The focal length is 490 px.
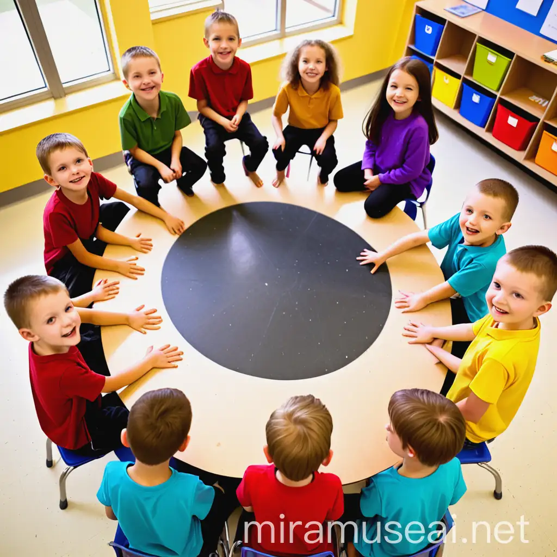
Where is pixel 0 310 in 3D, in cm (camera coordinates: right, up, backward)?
(-173, -20, -302)

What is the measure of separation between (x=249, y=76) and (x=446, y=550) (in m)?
2.90

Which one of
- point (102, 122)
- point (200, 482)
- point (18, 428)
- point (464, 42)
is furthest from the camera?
point (464, 42)

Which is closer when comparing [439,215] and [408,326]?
[408,326]

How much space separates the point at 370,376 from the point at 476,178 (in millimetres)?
2735

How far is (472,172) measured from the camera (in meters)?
4.17

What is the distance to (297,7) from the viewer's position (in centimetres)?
492

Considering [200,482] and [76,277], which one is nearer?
[200,482]

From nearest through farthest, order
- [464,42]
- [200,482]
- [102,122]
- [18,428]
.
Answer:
[200,482] < [18,428] < [102,122] < [464,42]

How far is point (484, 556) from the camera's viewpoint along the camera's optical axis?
222 centimetres

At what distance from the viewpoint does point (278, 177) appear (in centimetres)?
300

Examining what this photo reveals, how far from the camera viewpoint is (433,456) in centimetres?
156

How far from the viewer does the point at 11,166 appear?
3500 mm

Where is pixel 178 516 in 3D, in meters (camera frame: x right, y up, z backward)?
(-0.33, -0.79, -1.61)

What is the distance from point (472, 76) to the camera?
13.6ft

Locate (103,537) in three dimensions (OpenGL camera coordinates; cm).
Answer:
(-80, -118, -222)

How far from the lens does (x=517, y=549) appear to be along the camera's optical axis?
2.25 metres

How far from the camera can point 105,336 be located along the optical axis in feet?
7.03

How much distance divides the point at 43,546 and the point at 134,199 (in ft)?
5.67

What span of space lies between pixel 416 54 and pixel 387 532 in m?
4.33

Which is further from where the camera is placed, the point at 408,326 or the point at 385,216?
the point at 385,216

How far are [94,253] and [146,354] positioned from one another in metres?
0.80

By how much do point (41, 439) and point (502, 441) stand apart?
244 centimetres
